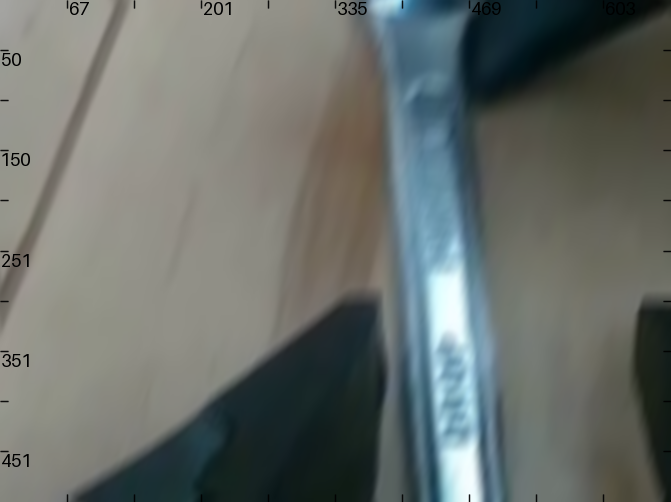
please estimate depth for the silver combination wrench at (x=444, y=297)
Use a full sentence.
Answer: The distance between the lens and the silver combination wrench at (x=444, y=297) is 10.0 centimetres.
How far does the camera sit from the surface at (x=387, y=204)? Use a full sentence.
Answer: Relative to the camera, the surface at (x=387, y=204) sits at a depth of 10.8 centimetres.
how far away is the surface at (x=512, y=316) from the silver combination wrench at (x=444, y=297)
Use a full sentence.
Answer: The straight-line distance between the silver combination wrench at (x=444, y=297) and the surface at (x=512, y=316) is 0.9 centimetres.
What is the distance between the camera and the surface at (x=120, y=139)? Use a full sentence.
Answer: Looking through the camera, the surface at (x=120, y=139) is about 11.1 centimetres away.
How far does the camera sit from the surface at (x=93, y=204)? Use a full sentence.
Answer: The distance between the lens and the surface at (x=93, y=204) is 10.8 centimetres.
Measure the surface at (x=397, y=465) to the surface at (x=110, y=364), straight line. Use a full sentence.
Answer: distance from the surface at (x=397, y=465) to the surface at (x=110, y=364) is roughly 3.3 centimetres
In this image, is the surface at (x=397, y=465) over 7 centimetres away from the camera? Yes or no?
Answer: yes
